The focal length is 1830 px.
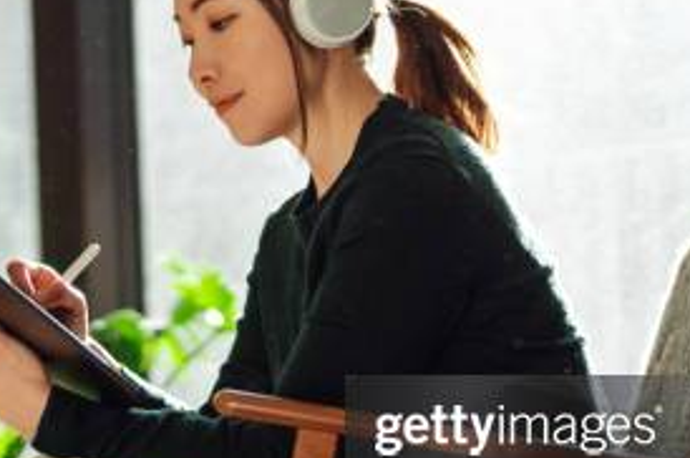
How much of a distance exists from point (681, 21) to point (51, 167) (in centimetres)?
107

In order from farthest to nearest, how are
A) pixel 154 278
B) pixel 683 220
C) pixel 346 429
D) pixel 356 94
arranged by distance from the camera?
pixel 154 278, pixel 683 220, pixel 356 94, pixel 346 429

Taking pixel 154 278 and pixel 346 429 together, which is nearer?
pixel 346 429

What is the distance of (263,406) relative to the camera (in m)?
1.46

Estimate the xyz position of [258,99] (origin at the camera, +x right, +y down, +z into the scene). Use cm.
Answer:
(-9, -13, 187)

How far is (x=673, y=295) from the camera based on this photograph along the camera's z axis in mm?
1979

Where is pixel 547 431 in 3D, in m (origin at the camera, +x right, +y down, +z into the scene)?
(0.18, 0.19, 1.69)

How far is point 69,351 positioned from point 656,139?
1111 mm

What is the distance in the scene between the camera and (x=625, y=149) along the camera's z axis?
2.57m

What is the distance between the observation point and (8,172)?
310 cm

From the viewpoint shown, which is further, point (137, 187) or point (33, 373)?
point (137, 187)

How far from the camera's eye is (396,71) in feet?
6.43

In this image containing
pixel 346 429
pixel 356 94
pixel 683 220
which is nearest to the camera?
pixel 346 429

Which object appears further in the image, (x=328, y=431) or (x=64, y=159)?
(x=64, y=159)

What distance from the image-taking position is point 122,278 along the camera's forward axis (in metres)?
2.96

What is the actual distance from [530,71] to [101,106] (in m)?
0.74

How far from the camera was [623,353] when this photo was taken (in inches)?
101

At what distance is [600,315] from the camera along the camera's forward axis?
8.49 ft

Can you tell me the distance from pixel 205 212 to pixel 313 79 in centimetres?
109

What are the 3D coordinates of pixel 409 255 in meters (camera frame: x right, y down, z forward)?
(0.06, 0.02, 1.67)

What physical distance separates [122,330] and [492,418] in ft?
3.37

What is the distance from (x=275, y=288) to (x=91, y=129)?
1001 mm

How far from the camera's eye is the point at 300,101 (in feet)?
6.18
